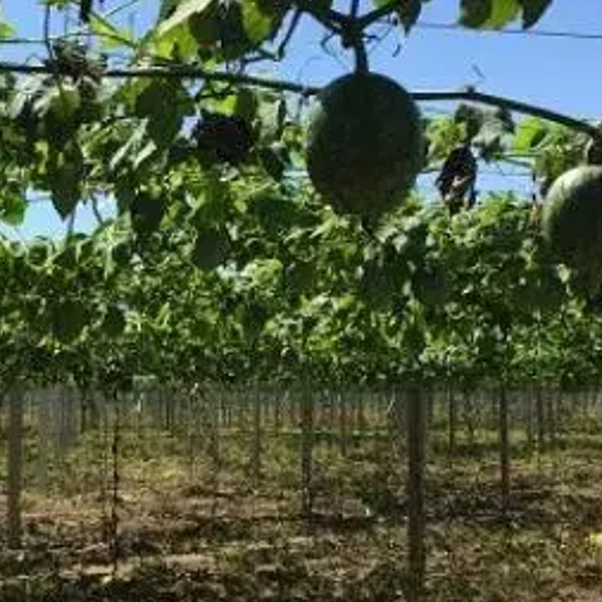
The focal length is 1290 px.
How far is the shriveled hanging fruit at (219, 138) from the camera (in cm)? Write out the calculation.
Edge pixels: (191, 137), (254, 137)
Actual size: about 13.1 cm
Size in pixels = 254 - 191 = 63 px
Depth = focal length * actual size / size in pixels = 1290 * 13.1 / 63 = 268.2 cm
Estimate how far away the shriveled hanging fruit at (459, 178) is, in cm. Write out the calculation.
Edge pixels: (459, 145), (455, 212)
Actual size: about 13.5 cm
Size in pixels = sqrt((459 - 455)^2 + (212 - 145)^2) = 67 px
Depth = focal length * actual size / size in pixels = 1290 * 13.5 / 67 = 259.9 cm
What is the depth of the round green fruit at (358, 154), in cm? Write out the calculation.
Edge pixels: (365, 71), (365, 219)
Actual size: about 19.9 cm
Size in pixels = 219 - 71 = 148 px
Depth = focal length * actual size / size in pixels = 1290 * 19.9 / 148 = 173.5 cm
